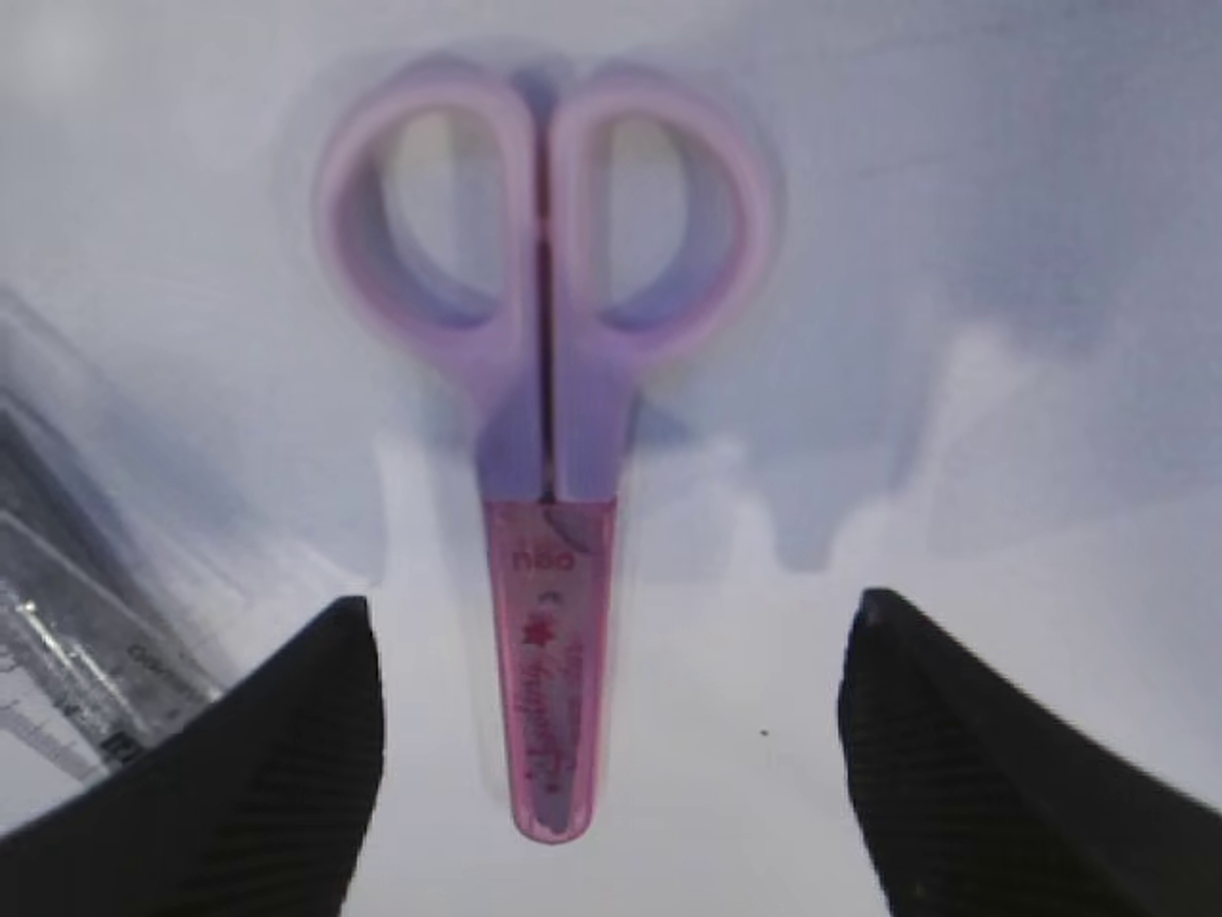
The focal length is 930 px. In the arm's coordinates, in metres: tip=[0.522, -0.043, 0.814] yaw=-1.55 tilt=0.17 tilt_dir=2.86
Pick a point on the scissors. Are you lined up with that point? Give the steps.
Scissors: at (548, 497)
Going straight down, the gripper lands at: (609, 554)
Gap right in the image ≈ -0.008 m
Gap up in the image ≈ 0.010 m
Image right, in the arm's axes = (cos(yaw), sin(yaw)) = (cos(-1.55), sin(-1.55)) = (0.021, -1.000)
Image up, in the arm's axes = (-sin(yaw), cos(yaw)) = (1.000, 0.021)
Move = gap right × image right + gap up × image up = -0.008 × (0.021, -1.000) + 0.010 × (1.000, 0.021) = (0.010, 0.008) m
New position = tip + move = (0.522, -0.043) + (0.010, 0.008) = (0.532, -0.035) m
Distance to move = √(0.010² + 0.008²) = 0.013 m
Lined up (within 0.02 m)? 0.013 < 0.02, so yes
